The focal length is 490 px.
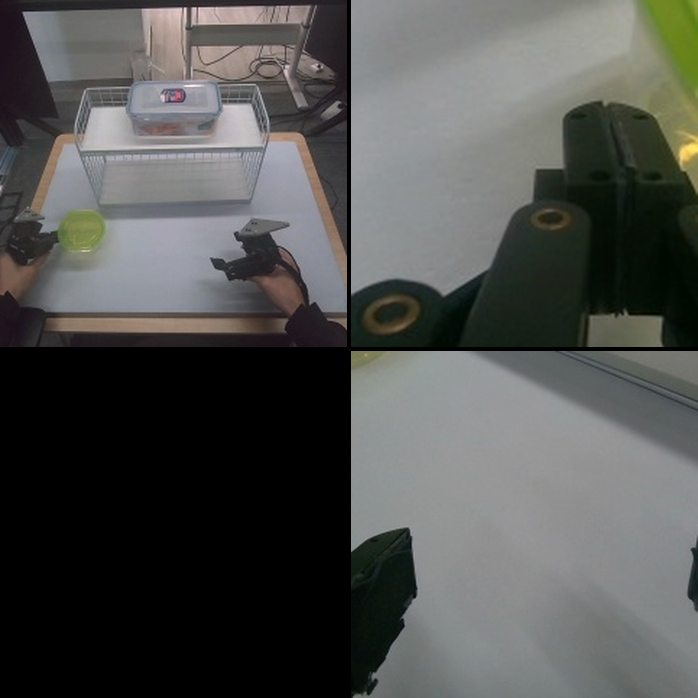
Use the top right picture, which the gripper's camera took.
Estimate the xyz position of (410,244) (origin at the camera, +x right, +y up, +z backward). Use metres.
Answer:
(-0.026, -0.017, -0.119)

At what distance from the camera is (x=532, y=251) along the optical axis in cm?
6.9

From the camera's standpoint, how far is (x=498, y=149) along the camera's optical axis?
5.07 inches

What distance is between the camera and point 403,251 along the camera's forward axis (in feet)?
0.39

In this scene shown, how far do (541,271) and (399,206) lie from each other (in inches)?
2.59

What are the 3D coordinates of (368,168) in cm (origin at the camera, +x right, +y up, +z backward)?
(-3.9, 0.2, -12.6)

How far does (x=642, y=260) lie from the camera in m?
0.08

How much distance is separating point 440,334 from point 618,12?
11.8 cm

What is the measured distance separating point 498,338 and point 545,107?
3.49 inches

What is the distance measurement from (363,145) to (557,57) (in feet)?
0.19

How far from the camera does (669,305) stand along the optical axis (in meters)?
0.08

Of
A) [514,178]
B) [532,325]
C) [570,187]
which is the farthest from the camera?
[514,178]

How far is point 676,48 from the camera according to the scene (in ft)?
0.42

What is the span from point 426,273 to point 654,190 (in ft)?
0.20

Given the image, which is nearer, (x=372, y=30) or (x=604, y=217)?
(x=604, y=217)

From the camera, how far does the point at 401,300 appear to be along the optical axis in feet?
0.21

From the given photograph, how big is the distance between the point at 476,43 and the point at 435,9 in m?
0.02

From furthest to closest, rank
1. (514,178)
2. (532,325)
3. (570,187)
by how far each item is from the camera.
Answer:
(514,178)
(570,187)
(532,325)

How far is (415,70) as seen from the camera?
13.7cm

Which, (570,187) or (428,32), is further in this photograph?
(428,32)

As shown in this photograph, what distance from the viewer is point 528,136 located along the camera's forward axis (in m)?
0.13

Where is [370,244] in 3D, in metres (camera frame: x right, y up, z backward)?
(-0.036, -0.017, -0.119)

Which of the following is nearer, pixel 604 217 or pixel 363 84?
pixel 604 217
